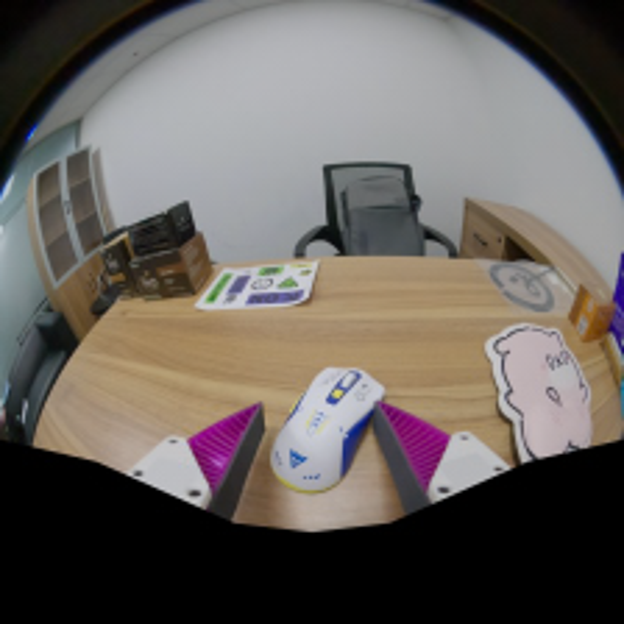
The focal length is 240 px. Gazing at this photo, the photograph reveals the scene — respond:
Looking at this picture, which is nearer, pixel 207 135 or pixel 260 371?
pixel 260 371

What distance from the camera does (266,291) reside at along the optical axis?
393 millimetres

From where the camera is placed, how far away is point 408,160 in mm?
1193

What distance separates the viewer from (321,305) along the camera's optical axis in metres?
0.35

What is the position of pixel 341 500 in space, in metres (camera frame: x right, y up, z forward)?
(0.022, -0.143, 0.142)

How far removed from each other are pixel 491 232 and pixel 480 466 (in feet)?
3.43

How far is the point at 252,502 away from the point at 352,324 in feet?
0.77

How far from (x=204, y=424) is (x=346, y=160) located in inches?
59.26

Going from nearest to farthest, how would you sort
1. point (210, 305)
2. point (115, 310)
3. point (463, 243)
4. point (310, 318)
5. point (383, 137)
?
point (310, 318), point (210, 305), point (115, 310), point (463, 243), point (383, 137)

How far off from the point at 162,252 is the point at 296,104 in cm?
134.4

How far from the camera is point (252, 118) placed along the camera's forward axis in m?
1.13

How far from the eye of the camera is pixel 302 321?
0.32 metres

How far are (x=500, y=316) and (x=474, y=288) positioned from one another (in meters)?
0.08

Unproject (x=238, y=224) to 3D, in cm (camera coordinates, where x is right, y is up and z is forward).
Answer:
(-52.6, 61.7, 159.8)

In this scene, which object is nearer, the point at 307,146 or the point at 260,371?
the point at 260,371

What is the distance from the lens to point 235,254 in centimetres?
174.3

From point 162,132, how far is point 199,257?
1.69 metres

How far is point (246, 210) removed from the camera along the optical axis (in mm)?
1529

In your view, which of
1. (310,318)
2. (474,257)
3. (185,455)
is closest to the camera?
(185,455)

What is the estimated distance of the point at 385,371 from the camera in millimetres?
239

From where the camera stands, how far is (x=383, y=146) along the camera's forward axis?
1170 mm

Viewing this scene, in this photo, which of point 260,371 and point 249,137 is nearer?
point 260,371

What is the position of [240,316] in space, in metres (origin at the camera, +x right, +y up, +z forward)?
(-0.105, -0.007, 0.348)
